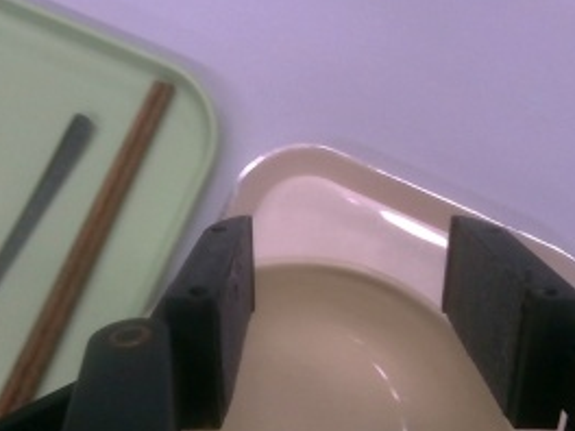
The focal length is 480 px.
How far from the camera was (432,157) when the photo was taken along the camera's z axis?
0.210m

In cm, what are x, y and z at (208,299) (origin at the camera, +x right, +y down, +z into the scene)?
(-1.2, 1.3, 7.2)

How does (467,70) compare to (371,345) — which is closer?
(371,345)

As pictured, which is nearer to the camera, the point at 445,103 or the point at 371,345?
the point at 371,345

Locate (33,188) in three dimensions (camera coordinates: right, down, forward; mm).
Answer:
(-115, -12, 220)

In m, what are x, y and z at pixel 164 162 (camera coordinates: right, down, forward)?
(-0.055, -0.024, 0.217)

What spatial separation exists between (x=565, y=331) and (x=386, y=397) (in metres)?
0.131

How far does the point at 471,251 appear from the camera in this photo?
91 millimetres

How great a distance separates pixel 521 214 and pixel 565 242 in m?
0.022

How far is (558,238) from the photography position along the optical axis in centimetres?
20.0

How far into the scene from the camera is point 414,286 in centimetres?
20.0

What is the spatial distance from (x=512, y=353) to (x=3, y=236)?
219 mm

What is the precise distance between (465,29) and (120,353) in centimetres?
21.2

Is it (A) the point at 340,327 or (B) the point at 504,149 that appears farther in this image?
(B) the point at 504,149

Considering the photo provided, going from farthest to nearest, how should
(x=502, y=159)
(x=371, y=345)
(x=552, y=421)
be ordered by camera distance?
(x=502, y=159), (x=371, y=345), (x=552, y=421)

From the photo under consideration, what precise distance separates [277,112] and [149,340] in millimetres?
164

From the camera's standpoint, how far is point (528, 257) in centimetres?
8.0

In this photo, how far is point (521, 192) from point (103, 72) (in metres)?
0.198

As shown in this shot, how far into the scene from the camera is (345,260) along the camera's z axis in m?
0.204

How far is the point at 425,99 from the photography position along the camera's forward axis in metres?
0.214

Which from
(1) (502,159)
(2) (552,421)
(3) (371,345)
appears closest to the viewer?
(2) (552,421)

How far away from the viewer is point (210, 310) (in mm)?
71

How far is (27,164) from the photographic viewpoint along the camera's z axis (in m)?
0.221
